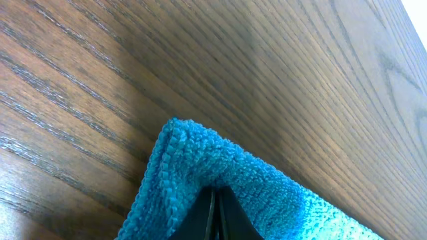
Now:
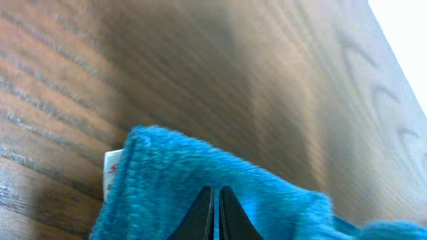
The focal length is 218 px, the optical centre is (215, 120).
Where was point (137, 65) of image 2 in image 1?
[185, 85]
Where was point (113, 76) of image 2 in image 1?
[163, 96]
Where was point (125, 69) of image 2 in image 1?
[174, 90]
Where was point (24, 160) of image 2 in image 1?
[74, 181]
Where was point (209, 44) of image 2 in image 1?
[255, 65]
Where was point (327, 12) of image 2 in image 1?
[369, 33]
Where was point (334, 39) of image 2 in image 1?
[376, 61]
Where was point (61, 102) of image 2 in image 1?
[113, 122]
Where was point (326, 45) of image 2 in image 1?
[368, 67]
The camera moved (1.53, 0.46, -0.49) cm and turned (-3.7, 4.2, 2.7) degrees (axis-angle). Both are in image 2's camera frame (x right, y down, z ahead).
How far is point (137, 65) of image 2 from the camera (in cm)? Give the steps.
In image 1: (185, 85)
Lens distortion: small
With the camera's turn undone = (185, 85) rotated by (3.7, -4.2, -2.7) degrees = (166, 72)
Disparity in x = 166 - 137 = 29 px
Pixels from centre = 166 - 215 = -49 px
Depth = (focal length * move right - pixels from centre * move ahead) / disparity = (218 * 1.53 - (-49) * (-0.49)) / 29 = (333.54 - 24.01) / 29 = 309.53 / 29 = 10.7 cm
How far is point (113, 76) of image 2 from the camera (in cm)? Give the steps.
In image 1: (163, 96)
Lens distortion: small
With the camera's turn undone = (163, 96) rotated by (3.7, -4.2, -2.7) degrees = (144, 84)
Disparity in x = 144 - 113 = 31 px
Pixels from centre = 144 - 215 = -71 px
Depth = (focal length * move right - pixels from centre * move ahead) / disparity = (218 * 1.53 - (-71) * (-0.49)) / 31 = (333.54 - 34.79) / 31 = 298.75 / 31 = 9.6 cm
